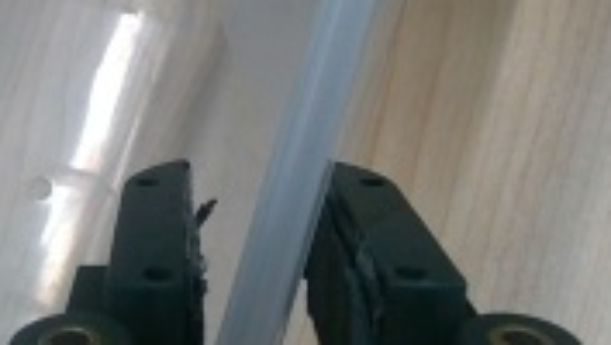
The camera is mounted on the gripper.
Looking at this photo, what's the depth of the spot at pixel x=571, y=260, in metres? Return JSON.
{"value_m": 0.168}
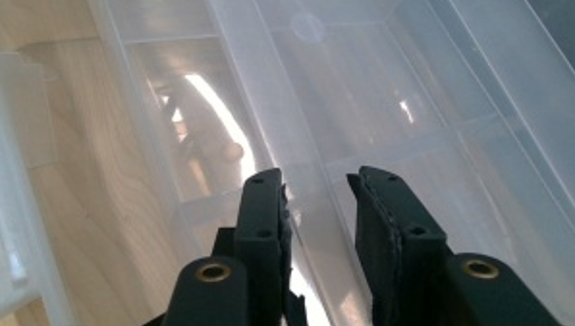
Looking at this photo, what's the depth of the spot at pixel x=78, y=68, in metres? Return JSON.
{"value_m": 0.292}
